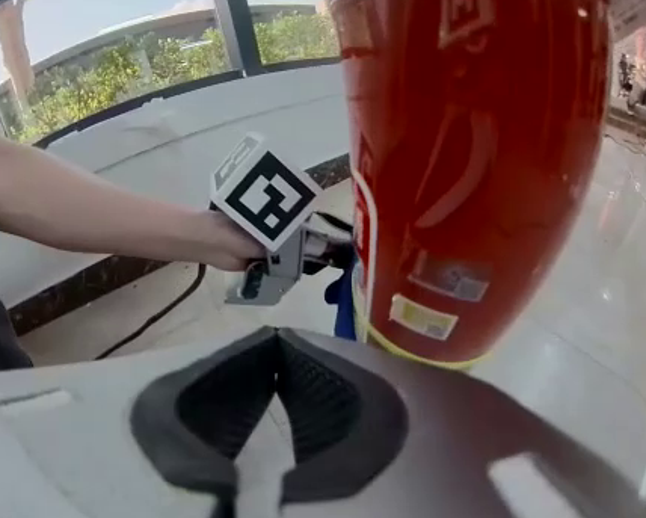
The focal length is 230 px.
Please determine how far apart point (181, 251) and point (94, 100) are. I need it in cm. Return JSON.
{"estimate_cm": 80.7}
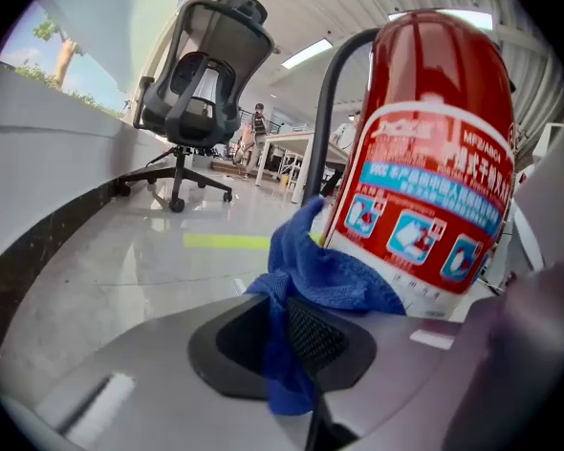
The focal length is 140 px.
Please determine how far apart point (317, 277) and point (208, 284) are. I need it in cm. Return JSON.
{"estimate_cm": 26.4}
